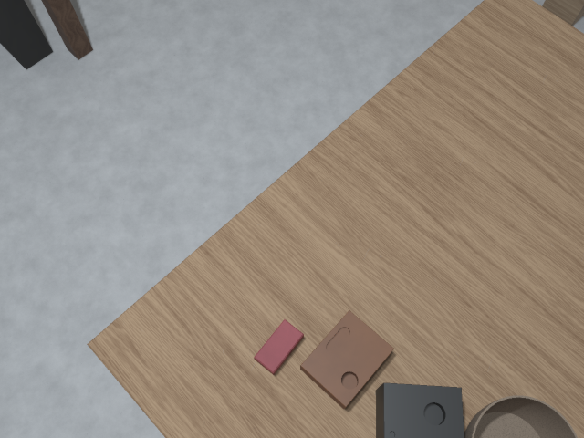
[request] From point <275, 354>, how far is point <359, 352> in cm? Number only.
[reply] 10.2
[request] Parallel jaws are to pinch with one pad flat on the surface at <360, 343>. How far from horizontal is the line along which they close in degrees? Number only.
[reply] 90
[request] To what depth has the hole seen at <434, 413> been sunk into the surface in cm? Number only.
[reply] 1.2
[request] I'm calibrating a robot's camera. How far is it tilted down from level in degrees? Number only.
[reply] 66
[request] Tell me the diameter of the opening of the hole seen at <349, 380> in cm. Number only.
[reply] 2.0
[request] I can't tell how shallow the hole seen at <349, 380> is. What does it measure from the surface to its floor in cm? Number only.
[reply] 1.3
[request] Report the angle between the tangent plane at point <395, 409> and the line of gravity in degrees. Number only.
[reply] 90
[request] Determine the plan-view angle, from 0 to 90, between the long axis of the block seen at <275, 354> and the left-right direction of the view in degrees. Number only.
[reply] 52
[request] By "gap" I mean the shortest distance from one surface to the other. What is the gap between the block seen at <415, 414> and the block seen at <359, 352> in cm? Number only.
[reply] 1.4
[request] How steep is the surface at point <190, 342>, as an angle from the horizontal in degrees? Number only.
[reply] 0
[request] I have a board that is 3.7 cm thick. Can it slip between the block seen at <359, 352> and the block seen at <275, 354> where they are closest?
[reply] no
